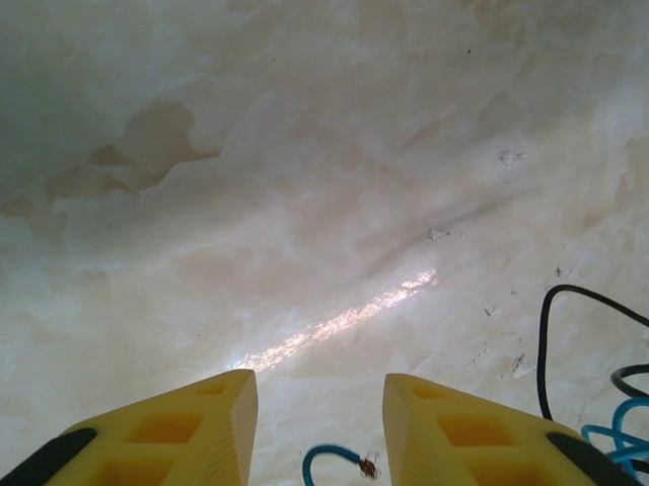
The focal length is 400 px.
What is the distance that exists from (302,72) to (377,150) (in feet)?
0.148

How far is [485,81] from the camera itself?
18.1 cm

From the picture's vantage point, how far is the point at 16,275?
0.147m

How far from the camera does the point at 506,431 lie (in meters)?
0.066

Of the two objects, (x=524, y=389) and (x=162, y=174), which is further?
(x=524, y=389)

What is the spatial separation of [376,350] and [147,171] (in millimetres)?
129

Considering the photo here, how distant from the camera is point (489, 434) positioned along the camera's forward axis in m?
0.071

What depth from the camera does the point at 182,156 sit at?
0.505ft

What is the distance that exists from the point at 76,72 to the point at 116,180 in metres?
0.039

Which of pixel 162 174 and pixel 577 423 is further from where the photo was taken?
pixel 577 423

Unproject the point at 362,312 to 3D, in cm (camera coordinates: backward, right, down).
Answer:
(-18.6, 2.1, 3.1)

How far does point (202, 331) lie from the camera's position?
16.9cm

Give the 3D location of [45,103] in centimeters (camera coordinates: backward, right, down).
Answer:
(-13.9, -9.6, -5.0)

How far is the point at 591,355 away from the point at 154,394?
237 millimetres

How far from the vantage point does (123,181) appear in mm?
150

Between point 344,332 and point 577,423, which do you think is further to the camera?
point 577,423

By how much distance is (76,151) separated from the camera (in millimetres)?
144

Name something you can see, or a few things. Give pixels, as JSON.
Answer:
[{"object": "black strand", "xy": [539, 354]}]
